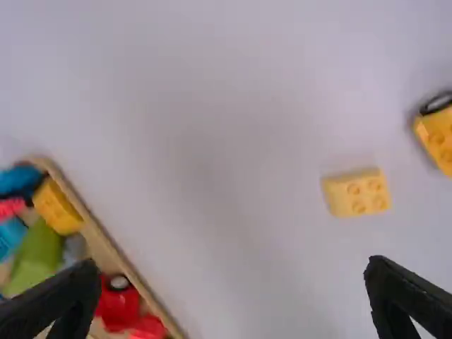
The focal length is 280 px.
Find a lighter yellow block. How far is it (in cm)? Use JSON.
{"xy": [357, 193], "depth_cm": 22.5}
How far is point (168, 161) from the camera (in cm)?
27.3
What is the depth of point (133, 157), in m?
0.280
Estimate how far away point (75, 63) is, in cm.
26.6
